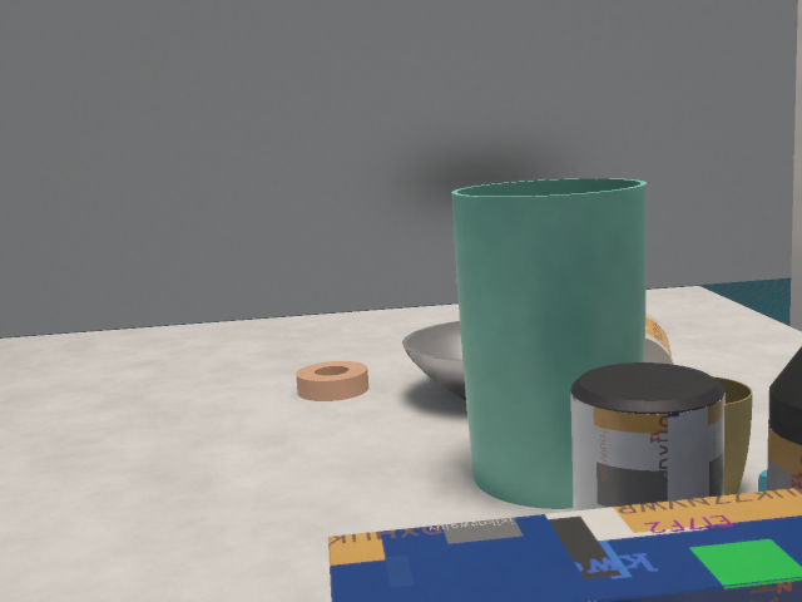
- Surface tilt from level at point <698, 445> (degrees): 90°
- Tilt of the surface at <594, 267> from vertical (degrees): 1°
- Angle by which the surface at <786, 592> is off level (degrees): 90°
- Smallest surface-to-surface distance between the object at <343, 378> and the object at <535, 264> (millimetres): 194 mm
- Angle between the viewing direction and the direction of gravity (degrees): 79°
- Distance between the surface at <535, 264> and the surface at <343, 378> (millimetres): 325 mm
